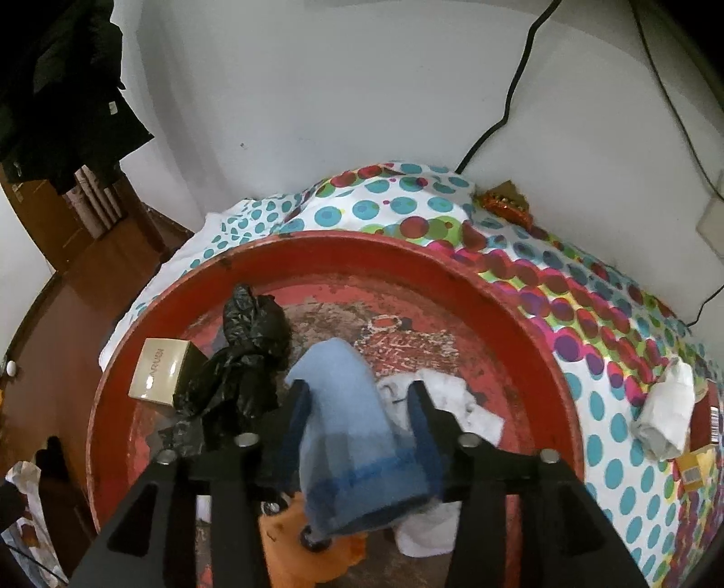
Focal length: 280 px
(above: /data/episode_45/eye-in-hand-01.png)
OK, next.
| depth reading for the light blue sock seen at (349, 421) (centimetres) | 11 |
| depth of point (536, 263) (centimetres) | 23 |
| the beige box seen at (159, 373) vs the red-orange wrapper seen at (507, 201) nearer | beige box |
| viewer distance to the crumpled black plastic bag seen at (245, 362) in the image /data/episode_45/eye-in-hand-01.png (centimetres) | 15 |
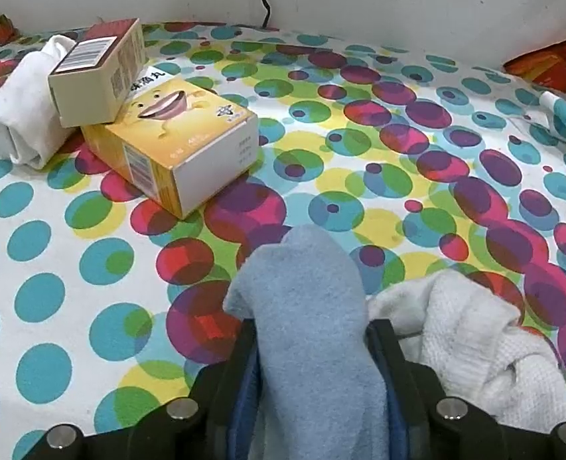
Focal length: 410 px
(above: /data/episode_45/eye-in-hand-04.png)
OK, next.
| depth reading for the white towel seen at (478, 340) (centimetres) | 10 |
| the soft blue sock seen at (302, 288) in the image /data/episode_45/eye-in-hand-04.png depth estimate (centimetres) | 10 |
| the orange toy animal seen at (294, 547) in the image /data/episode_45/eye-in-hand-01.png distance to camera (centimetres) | 9 |
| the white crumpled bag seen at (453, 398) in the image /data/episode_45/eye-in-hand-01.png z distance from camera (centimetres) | 13 |
